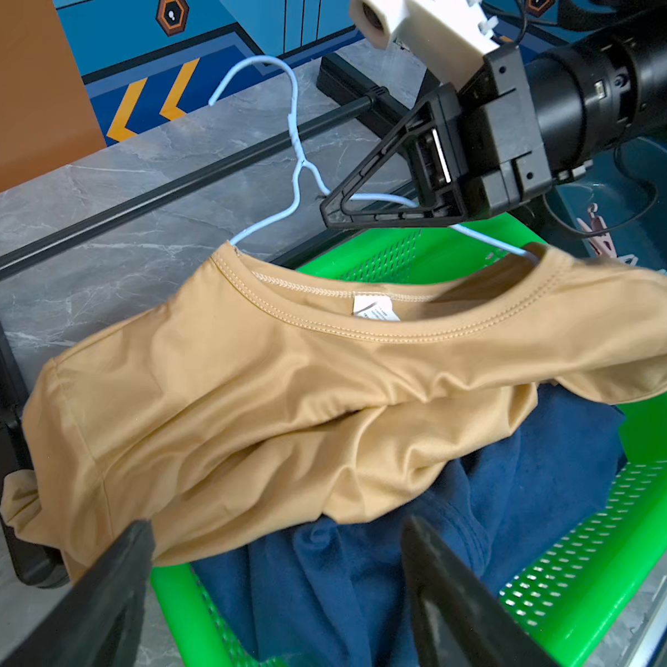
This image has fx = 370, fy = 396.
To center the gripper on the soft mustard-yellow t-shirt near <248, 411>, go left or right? left
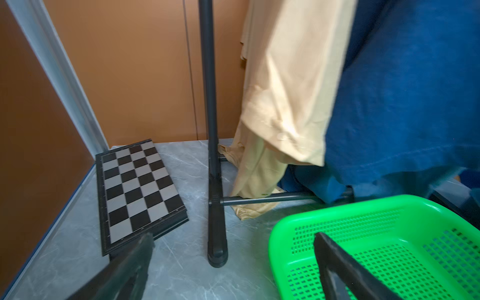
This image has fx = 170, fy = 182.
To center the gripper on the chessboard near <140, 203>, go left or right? left
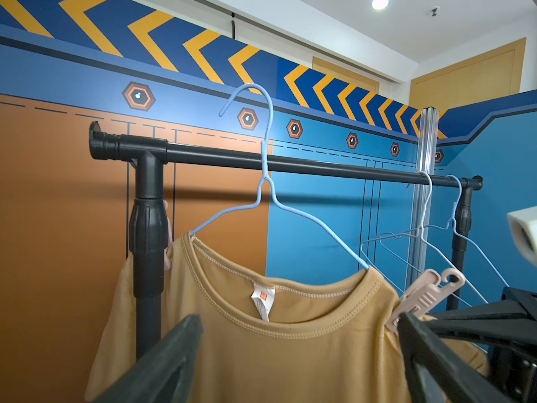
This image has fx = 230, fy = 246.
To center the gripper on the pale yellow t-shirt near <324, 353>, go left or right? right
